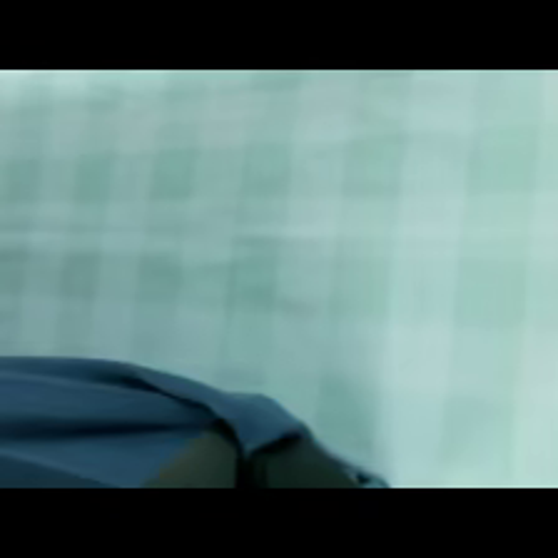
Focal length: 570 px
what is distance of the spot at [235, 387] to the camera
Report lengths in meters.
0.418 meters
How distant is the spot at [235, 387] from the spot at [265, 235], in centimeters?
11.4 centimeters
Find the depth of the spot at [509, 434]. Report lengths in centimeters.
34.1 centimeters
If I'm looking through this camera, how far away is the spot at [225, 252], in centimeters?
43.4 centimeters
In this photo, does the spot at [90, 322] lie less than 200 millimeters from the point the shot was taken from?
No
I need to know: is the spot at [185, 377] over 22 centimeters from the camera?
Yes
